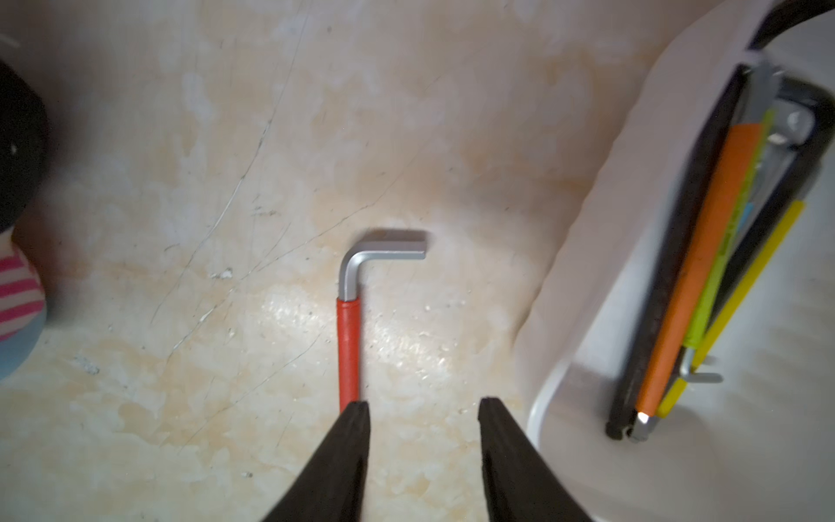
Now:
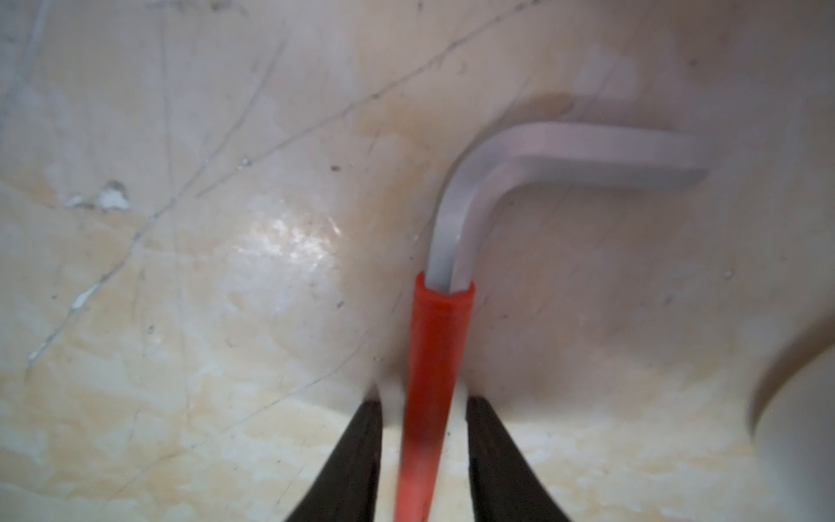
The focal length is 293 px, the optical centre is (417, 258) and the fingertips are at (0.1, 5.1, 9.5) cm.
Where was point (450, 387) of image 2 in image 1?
[356, 350]
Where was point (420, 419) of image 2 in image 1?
[344, 372]
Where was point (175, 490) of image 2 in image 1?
[221, 436]
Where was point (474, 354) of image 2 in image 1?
[371, 335]
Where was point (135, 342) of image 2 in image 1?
[221, 337]
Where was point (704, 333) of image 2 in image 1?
[472, 320]
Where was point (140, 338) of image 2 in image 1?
[224, 335]
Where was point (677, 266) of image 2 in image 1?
[446, 289]
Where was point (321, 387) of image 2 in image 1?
[302, 359]
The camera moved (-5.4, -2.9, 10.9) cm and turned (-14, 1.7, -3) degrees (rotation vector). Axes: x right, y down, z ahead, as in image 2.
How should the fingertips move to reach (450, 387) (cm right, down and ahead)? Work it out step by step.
In image 1: (356, 350)
Lens distortion: small
Without the rotation = (356, 350) rotated by (14, -1.7, 3) degrees = (347, 273)
Shift in y = 273 − 387 = -114 px
Pixels from centre = 273 − 258 = 15 px
Depth = (focal length × move down − pixels from centre × move ahead) / shift = (293 × (-2.9) − 15 × 10.9) / (-114) = (-849.7 − 163.5) / (-114) = -1013.2 / (-114) = 8.9 cm
Right of the camera ≈ 1.0 cm
Down from the camera ≈ 3.7 cm
From the fingertips = (right, down, depth) − fingertips = (1.0, 3.7, 8.9) − (0.1, 5.1, 9.5) = (0.9, -1.4, -0.6) cm
Would the fingertips close on that exact spot? maybe
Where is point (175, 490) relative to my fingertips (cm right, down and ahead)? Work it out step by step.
In image 1: (221, 436)
Lens distortion: small
Without the rotation = (221, 436) rotated by (14, -1.7, 3) degrees = (223, 342)
Shift in y = 342 − 490 = -148 px
Pixels from centre = 342 − 258 = 84 px
Depth = (focal length × move down − pixels from centre × move ahead) / shift = (293 × (-2.9) − 84 × 10.9) / (-148) = (-849.7 − 915.6) / (-148) = -1765.3 / (-148) = 11.9 cm
Right of the camera ≈ -9.9 cm
Down from the camera ≈ 8.8 cm
From the fingertips = (right, down, depth) − fingertips = (-9.9, 8.8, 11.9) − (0.1, 5.1, 9.5) = (-10.0, 3.7, 2.4) cm
Would the fingertips close on that exact spot? no
